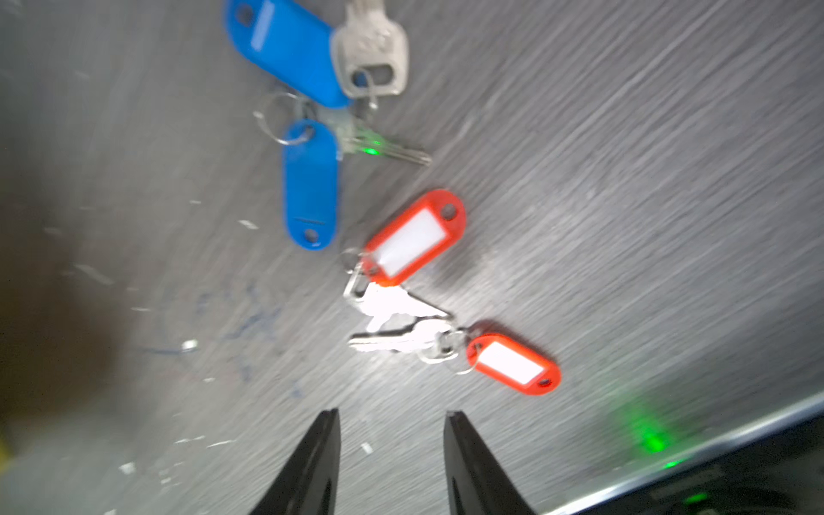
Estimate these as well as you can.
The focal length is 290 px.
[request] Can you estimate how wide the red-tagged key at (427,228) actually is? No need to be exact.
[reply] Around 22mm across.
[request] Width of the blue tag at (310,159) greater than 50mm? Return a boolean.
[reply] false
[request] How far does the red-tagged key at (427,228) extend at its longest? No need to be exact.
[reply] It's 49mm long.
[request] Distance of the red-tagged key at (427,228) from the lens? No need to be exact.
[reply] The depth is 116mm.
